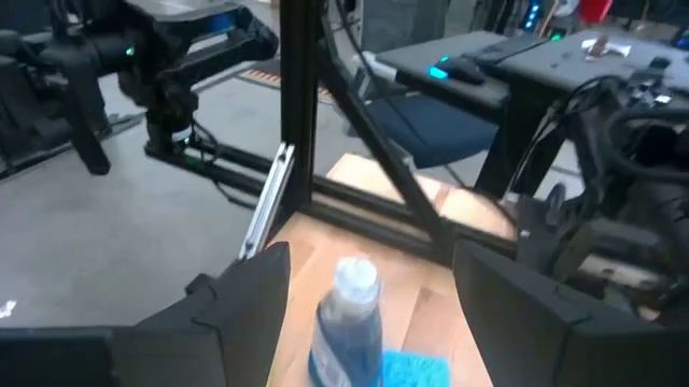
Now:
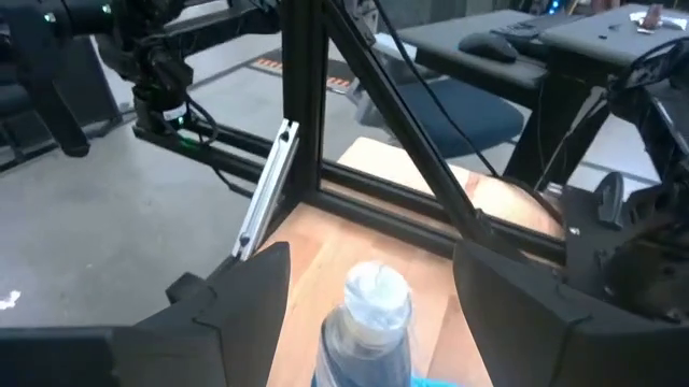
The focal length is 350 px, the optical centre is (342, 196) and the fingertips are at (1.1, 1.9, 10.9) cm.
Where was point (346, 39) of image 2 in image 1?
[333, 81]
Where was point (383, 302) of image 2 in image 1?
[361, 283]
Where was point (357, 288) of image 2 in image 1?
[343, 275]
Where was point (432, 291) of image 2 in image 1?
[407, 285]
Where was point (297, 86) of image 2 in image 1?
[293, 113]
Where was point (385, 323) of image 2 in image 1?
[362, 297]
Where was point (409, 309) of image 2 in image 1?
[379, 286]
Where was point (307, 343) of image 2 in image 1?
[304, 326]
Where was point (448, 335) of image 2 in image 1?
[418, 319]
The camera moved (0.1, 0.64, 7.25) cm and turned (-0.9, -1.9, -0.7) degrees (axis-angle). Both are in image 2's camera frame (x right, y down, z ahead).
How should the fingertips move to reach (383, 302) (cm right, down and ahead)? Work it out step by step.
Match in image 1: (361, 283)
Lens distortion: small
Corrected for the turn = (361, 283) rotated by (0.9, 1.9, 0.7) degrees = (372, 278)
Disparity in y = 278 - 302 = -24 px
Pixels from centre = 278 - 196 = 82 px
Depth = (focal length * move down - pixels from centre * move ahead) / disparity = (350 * 0.64 - 82 * 7.25) / (-24) = (224 - 594.5) / (-24) = -370.5 / (-24) = 15.4 cm
Right of the camera = (x - centre x) * depth / focal length = (383 - 342) * 15.4 / 350 = 1.8 cm
Down from the camera = (y - centre y) * depth / focal length = (302 - 196) * 15.4 / 350 = 4.7 cm
From the fingertips = (right, down, depth) - fingertips = (1.8, 4.7, 15.4) - (1.1, 1.9, 10.9) = (0.7, 2.8, 4.5) cm
Between the fingers? no
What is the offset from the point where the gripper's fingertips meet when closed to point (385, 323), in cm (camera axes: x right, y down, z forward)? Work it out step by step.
Match in image 1: (362, 297)
Lens distortion: small
Corrected for the turn = (362, 297) rotated by (0.9, 1.9, 0.7) degrees = (372, 292)
Disparity in y = 292 - 323 = -31 px
Pixels from centre = 292 - 196 = 96 px
Depth = (focal length * move down - pixels from centre * move ahead) / disparity = (350 * 0.64 - 96 * 7.25) / (-31) = (224 - 696) / (-31) = -472 / (-31) = 15.2 cm
Right of the camera = (x - centre x) * depth / focal length = (385 - 342) * 15.2 / 350 = 1.9 cm
Down from the camera = (y - centre y) * depth / focal length = (323 - 196) * 15.2 / 350 = 5.5 cm
From the fingertips = (right, down, depth) - fingertips = (1.9, 5.5, 15.2) - (1.1, 1.9, 10.9) = (0.8, 3.6, 4.3) cm
Between the fingers? no
